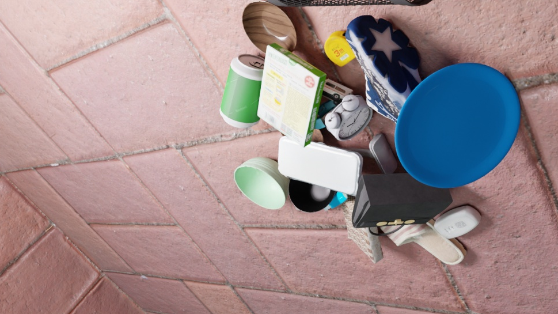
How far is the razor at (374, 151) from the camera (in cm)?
113.1
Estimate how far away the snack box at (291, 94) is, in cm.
103.0
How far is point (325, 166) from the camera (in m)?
1.107
